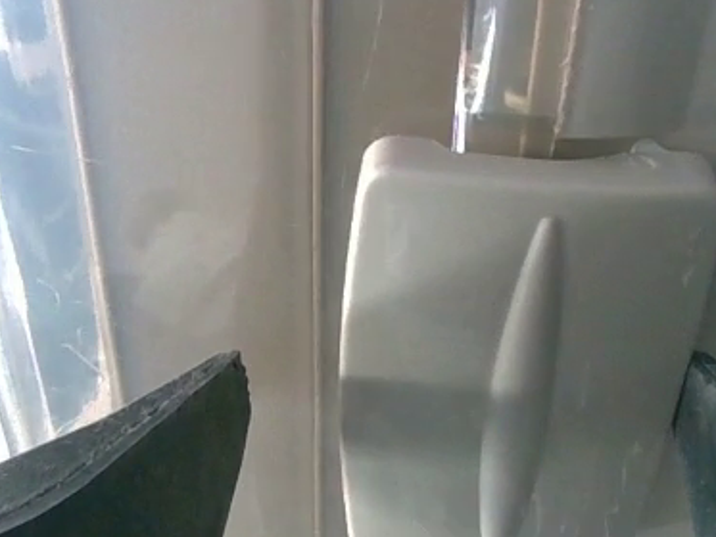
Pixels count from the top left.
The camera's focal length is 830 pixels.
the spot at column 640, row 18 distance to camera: 4 inches.
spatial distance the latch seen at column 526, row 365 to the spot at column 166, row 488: 2 inches.
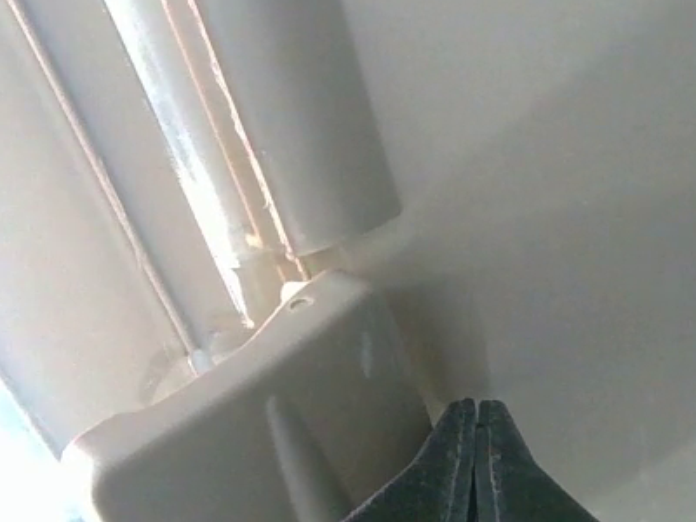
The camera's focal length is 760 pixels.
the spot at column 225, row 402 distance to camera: 5 inches.
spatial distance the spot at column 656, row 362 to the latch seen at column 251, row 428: 4 inches.
